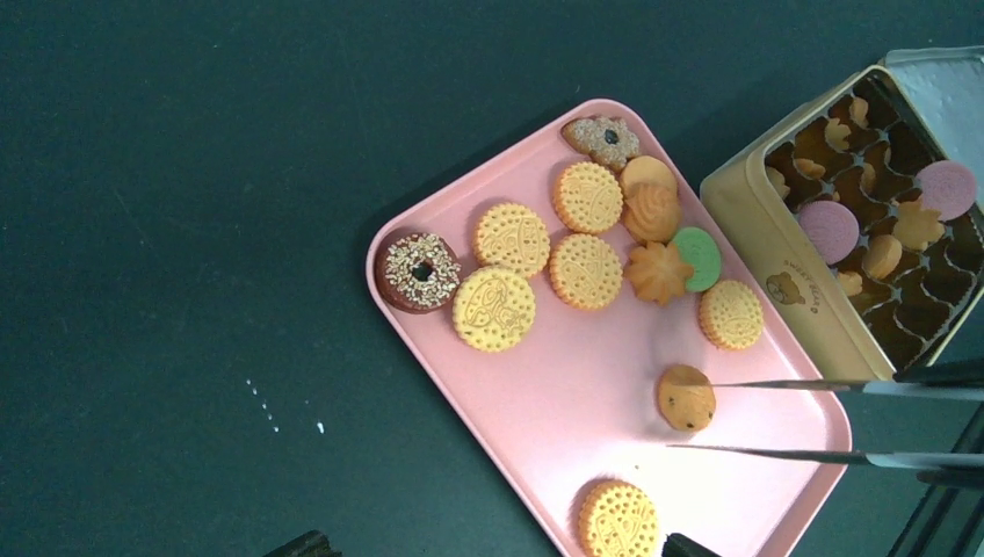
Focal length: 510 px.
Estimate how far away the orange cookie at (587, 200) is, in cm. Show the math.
True span ~ 4.7 cm
Opposite edges: (587, 161), (587, 232)
Span in the image = 232 - 161 = 71 px
Depth = focal length * true span / span in the image = 510 * 4.7 / 71 = 33.8 cm
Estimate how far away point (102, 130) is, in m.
0.246
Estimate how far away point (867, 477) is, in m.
0.364
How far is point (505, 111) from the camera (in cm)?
32.6
